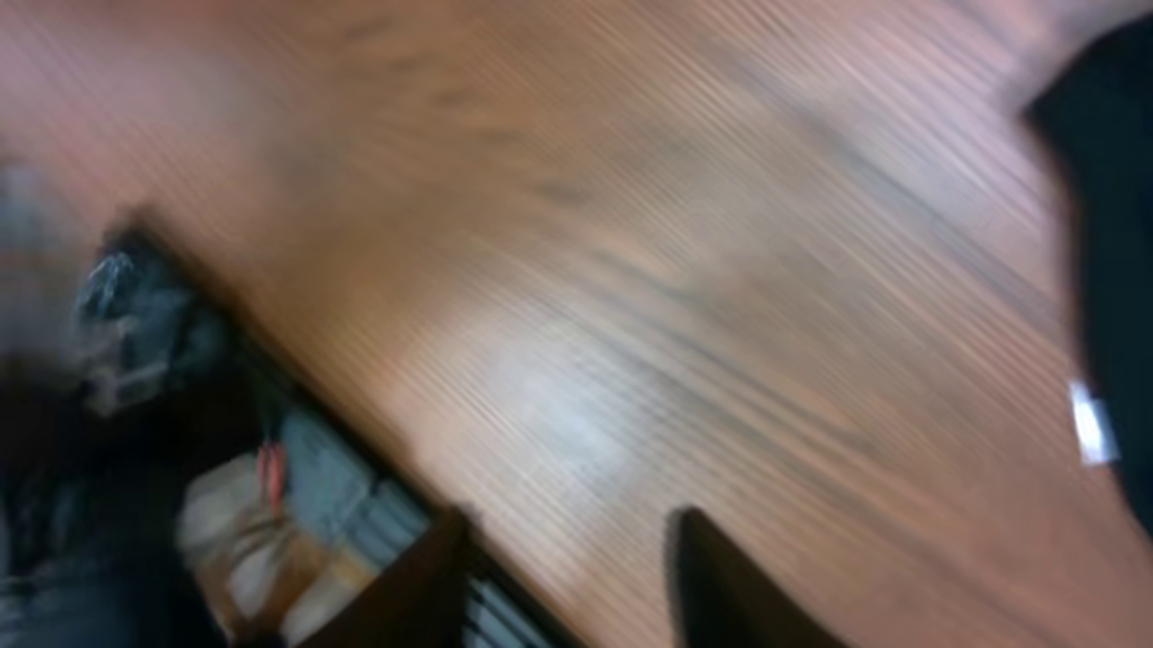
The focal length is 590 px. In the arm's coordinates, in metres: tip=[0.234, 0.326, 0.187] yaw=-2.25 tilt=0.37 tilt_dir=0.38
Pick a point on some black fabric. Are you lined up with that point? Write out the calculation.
Black fabric: at (1090, 116)
Spot straight below the gripper: (706, 298)
Error right in the image ≈ 0.133 m
Error up in the image ≈ 0.079 m
Image right, in the arm's axes = (cos(yaw), sin(yaw)) = (cos(-2.25), sin(-2.25)) = (-0.628, -0.778)
Image up, in the arm's axes = (-sin(yaw), cos(yaw)) = (0.778, -0.628)
Move = error right × image right + error up × image up = 0.133 × (-0.628, -0.778) + 0.079 × (0.778, -0.628) = (-0.022, -0.153) m
New position = tip + move = (0.234, 0.326) + (-0.022, -0.153) = (0.212, 0.173) m
Length of the move = √((-0.022)² + (-0.153)²) = 0.155 m
Lined up (within 0.02 m)? 0.155 ≥ 0.02, so no
